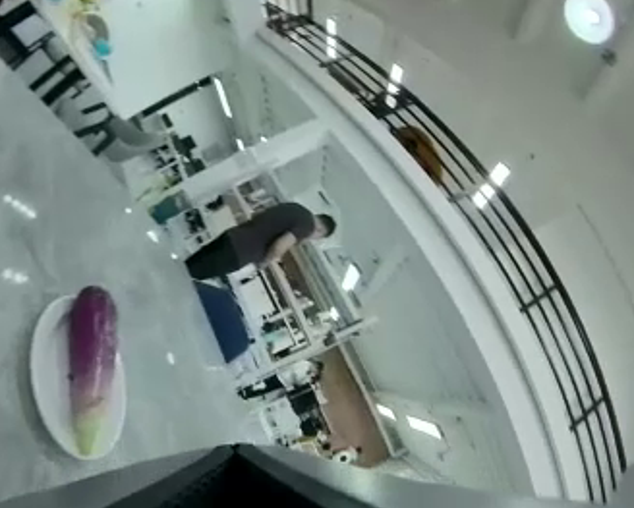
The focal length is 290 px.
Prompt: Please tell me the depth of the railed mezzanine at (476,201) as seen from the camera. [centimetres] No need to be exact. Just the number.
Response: 333

